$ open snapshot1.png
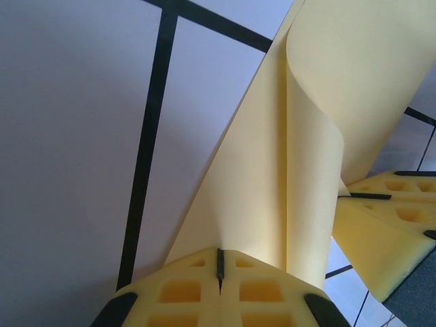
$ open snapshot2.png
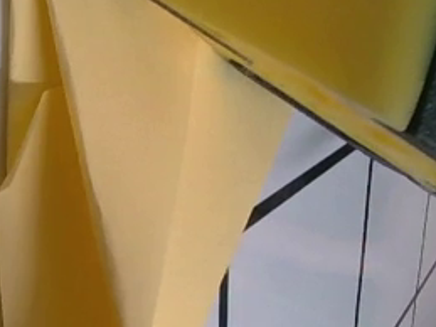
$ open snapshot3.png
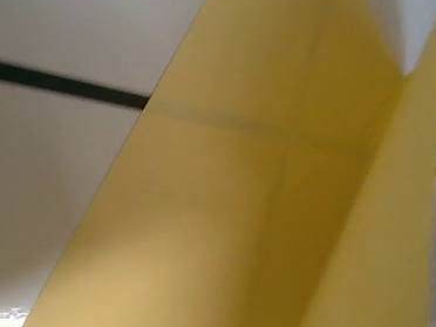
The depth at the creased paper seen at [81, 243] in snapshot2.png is 0.086 m.
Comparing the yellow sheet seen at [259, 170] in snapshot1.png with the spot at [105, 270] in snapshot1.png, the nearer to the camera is the spot at [105, 270] in snapshot1.png.
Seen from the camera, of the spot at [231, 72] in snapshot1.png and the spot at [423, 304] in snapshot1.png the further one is the spot at [423, 304] in snapshot1.png.
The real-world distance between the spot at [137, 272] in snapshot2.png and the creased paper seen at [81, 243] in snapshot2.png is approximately 0.013 m.
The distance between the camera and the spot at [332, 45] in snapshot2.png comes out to 0.072 m.
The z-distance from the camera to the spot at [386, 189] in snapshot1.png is 0.122 m.
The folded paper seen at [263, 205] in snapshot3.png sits 0.149 m from the camera.
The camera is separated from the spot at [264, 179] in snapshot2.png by 0.141 m.
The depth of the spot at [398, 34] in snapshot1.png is 0.115 m.
